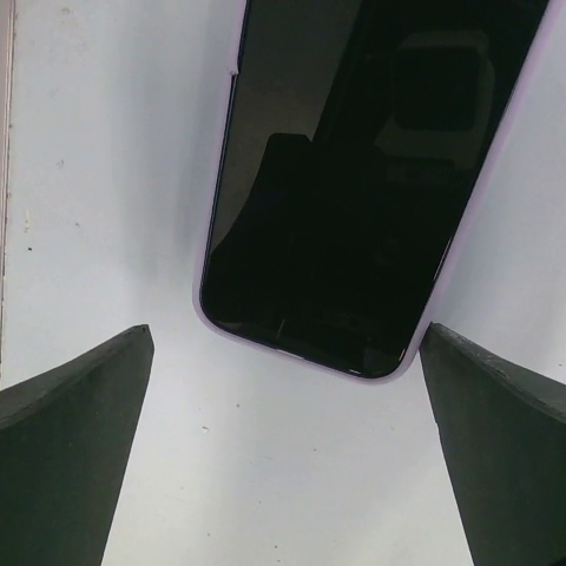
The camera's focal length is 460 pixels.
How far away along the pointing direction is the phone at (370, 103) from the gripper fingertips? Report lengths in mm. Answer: 29 mm ahead.
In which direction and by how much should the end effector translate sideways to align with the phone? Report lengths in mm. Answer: 22 mm to the right.
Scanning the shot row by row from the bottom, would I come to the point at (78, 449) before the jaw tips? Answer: Yes.
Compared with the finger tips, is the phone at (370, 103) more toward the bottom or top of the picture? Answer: The phone at (370, 103) is closer to the top edge than the finger tips.
